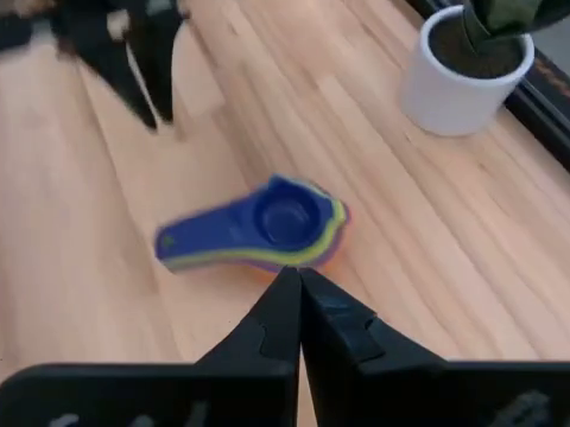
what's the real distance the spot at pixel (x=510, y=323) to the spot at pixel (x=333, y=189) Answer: Approximately 184mm.
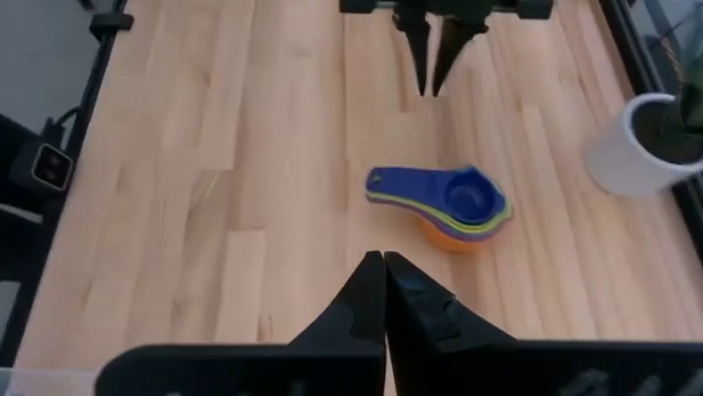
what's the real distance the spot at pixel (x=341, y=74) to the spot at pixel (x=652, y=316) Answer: Approximately 457mm.
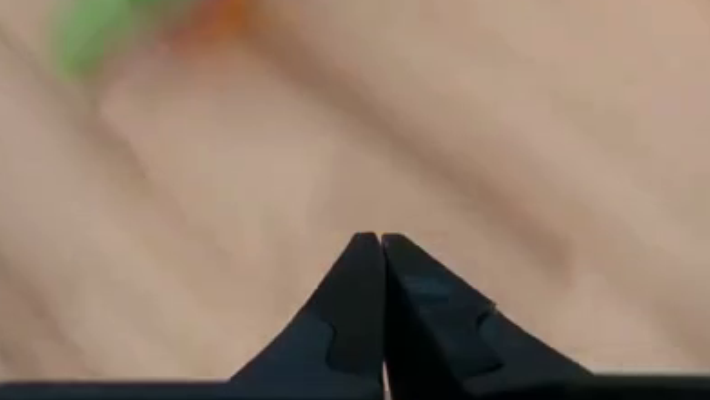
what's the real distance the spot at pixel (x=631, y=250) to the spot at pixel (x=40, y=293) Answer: Approximately 404mm.
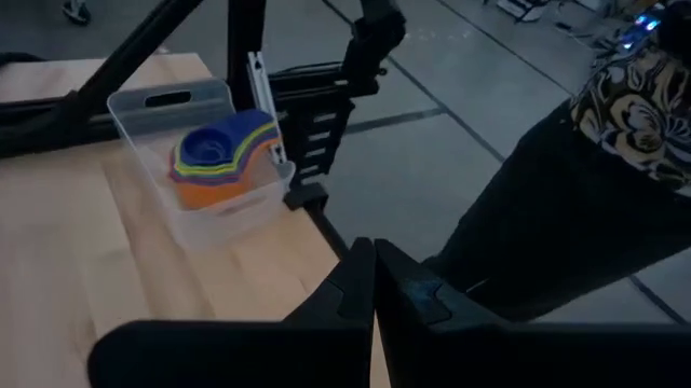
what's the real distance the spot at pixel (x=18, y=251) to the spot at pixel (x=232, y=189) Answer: Approximately 203mm.
